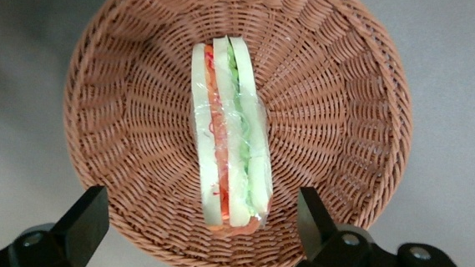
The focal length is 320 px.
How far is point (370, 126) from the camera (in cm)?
27.7
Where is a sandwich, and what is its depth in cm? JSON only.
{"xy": [229, 114], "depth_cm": 23.9}
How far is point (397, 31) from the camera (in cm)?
29.3
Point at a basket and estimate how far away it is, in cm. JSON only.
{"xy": [333, 92], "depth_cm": 29.5}
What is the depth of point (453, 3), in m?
0.283
